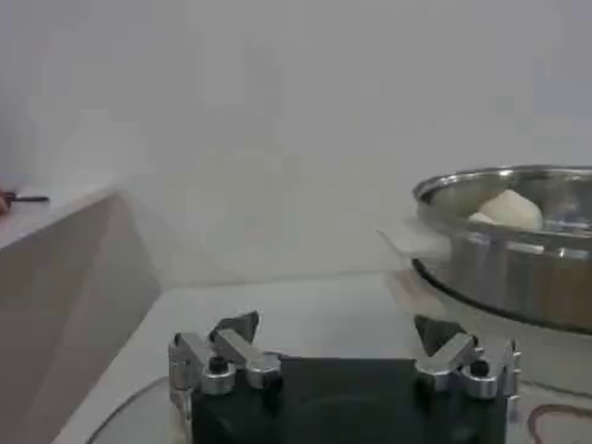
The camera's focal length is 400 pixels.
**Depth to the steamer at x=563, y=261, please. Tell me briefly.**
25.3 centimetres or so.

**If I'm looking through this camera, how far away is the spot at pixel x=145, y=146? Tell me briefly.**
I'd say 70.0 centimetres.

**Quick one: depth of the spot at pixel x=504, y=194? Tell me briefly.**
Close to 46.4 centimetres.

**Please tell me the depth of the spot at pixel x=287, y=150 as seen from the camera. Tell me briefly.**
Somewhere near 69.1 centimetres.

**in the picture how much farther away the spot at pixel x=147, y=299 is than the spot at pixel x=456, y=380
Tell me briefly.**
Close to 66.8 centimetres.

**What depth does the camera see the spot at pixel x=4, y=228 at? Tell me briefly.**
It's about 47.4 centimetres away.

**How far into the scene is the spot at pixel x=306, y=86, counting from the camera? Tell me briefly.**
The depth is 65.7 centimetres.

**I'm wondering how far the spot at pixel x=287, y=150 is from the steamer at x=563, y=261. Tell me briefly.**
Roughly 50.1 centimetres in a straight line.

